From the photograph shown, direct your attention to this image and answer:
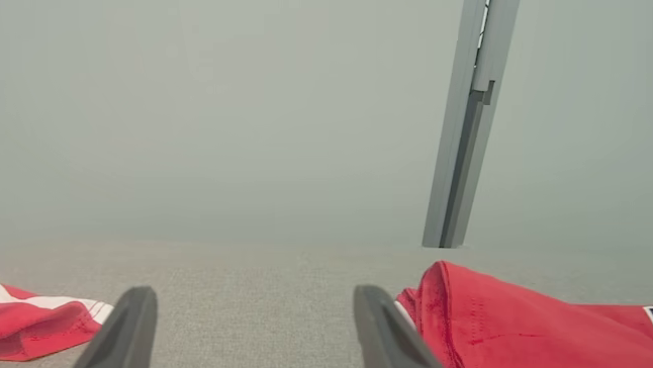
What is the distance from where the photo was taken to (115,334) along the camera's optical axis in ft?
0.275

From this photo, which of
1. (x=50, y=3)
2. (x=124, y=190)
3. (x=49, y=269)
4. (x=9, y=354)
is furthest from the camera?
(x=124, y=190)

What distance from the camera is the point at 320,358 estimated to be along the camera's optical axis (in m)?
0.316

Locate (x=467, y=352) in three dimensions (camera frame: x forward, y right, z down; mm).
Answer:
(266, 74, 89)

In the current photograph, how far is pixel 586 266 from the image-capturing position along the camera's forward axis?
50.6 centimetres

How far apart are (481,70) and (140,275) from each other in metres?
0.568

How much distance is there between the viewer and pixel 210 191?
0.775 m

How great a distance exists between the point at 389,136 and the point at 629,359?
20.95 inches

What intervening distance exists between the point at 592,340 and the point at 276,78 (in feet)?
1.814

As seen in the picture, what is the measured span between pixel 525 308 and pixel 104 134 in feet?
2.115

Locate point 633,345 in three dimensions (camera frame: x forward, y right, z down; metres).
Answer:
(0.285, 0.168, 0.089)

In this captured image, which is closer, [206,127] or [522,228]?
[206,127]

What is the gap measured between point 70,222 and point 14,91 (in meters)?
0.219

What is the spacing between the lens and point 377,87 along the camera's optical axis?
0.749 metres

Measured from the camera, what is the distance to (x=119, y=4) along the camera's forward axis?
26.74 inches

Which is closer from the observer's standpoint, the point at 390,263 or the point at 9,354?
the point at 9,354

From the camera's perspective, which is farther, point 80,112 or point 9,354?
point 80,112

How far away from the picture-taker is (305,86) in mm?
740

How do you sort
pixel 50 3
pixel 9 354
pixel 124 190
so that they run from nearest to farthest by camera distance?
pixel 9 354 → pixel 50 3 → pixel 124 190

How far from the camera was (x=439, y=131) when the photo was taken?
77.9cm

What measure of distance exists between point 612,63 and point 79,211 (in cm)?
82.7

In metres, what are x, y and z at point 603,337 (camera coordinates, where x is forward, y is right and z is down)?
(0.284, 0.152, 0.085)

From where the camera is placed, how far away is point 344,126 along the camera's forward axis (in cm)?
76.3
